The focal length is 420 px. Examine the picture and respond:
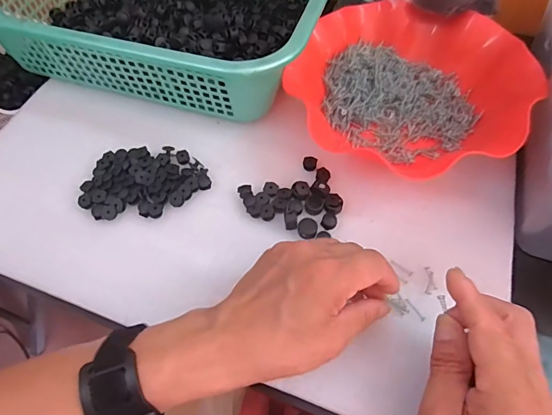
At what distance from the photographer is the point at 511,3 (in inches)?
20.07

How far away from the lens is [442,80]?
0.46 metres

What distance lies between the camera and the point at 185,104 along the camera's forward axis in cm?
43.8

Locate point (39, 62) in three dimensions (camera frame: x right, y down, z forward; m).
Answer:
(-0.272, -0.167, 0.456)

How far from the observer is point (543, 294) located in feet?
1.20

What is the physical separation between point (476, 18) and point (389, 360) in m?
0.35

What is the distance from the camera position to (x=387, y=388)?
1.052ft

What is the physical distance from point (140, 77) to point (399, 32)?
29.0 cm

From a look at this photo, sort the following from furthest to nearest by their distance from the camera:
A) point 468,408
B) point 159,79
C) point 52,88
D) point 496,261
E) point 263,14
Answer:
point 263,14, point 52,88, point 159,79, point 496,261, point 468,408

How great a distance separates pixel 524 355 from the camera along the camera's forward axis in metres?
0.26

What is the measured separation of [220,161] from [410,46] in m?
0.25

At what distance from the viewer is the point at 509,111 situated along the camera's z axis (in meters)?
0.37

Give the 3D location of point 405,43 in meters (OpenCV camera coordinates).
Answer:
(0.143, -0.183, 0.465)

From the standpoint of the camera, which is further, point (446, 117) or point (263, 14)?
point (263, 14)

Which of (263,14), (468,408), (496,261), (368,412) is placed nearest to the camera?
(468,408)

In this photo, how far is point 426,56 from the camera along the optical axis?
465mm

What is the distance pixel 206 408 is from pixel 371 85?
1.258 feet

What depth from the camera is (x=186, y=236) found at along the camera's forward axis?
381mm

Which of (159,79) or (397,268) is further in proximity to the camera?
(159,79)

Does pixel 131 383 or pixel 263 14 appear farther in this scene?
pixel 263 14

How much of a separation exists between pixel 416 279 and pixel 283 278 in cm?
13.6

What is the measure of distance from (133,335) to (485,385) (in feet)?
0.70

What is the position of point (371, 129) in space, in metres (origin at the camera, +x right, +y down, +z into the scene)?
(0.097, -0.080, 0.433)
